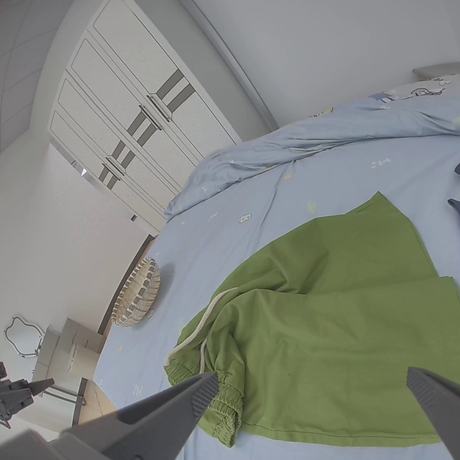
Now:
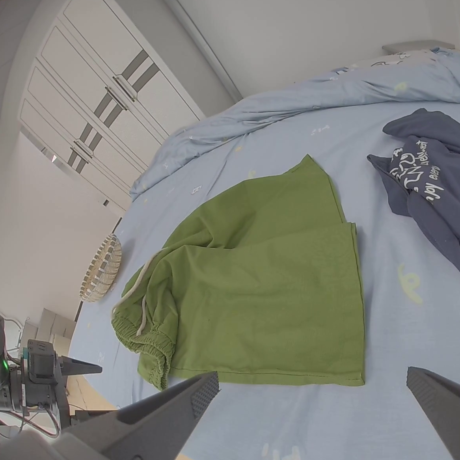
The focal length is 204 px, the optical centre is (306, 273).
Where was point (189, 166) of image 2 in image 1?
[230, 191]
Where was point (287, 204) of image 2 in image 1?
[367, 247]
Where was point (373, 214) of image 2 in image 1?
out of view
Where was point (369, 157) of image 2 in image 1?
[450, 201]
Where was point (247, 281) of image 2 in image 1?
[341, 337]
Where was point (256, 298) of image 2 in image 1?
[350, 354]
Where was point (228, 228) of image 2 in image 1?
[303, 270]
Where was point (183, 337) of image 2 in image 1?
[253, 389]
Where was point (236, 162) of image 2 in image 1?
[289, 192]
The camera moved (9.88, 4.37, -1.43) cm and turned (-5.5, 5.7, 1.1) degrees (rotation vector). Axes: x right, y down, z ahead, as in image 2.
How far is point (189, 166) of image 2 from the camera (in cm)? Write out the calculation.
Same point in image 1: (230, 191)
Lens distortion: too large to triangulate
Depth ≈ 75.0 cm
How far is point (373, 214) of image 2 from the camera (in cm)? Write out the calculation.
Same point in image 1: out of view, so can't triangulate
Depth ≈ 27.4 cm
